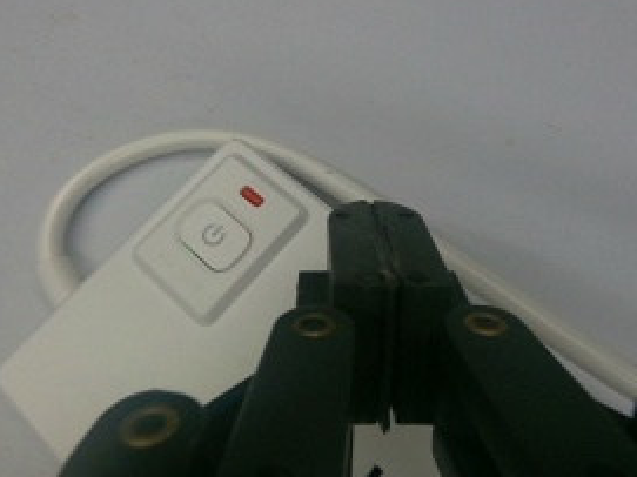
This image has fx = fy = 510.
the power button span across: 13 mm.
sensor-to-small red indicator distance: 132 mm.
